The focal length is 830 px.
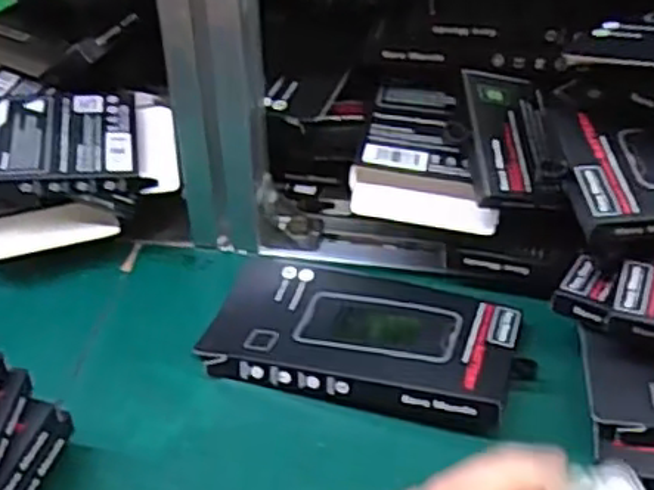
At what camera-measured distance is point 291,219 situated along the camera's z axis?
48.6 centimetres

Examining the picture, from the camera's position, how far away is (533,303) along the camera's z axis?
433mm

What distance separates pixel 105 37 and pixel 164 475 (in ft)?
0.828

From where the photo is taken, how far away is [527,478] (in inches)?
9.10

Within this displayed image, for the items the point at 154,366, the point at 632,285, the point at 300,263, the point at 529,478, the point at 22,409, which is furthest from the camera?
the point at 300,263

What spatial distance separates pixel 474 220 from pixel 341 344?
94mm

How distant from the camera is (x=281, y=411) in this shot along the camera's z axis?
1.261ft

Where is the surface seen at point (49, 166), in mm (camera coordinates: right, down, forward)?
(-147, -42, 438)

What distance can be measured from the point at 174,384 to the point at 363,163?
148 millimetres

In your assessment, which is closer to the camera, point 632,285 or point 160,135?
point 632,285

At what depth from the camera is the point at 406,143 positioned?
1.452ft

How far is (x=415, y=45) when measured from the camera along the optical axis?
1.463 feet

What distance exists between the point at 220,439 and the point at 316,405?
1.84 inches

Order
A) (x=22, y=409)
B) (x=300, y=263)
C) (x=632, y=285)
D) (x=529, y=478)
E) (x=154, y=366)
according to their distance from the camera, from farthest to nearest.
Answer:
(x=300, y=263)
(x=154, y=366)
(x=632, y=285)
(x=22, y=409)
(x=529, y=478)

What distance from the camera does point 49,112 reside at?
18.41 inches

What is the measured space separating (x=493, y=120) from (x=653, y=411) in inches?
6.28

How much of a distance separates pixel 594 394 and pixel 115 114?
295 millimetres

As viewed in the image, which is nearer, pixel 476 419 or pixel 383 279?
pixel 476 419

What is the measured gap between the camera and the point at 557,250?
0.430 metres

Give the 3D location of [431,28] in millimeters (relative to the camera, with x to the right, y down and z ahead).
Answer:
(55, -113, 438)

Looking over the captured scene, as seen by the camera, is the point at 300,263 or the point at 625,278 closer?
the point at 625,278

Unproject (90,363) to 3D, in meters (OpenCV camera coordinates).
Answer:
(-0.118, 0.059, 0.413)

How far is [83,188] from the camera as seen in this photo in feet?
1.448
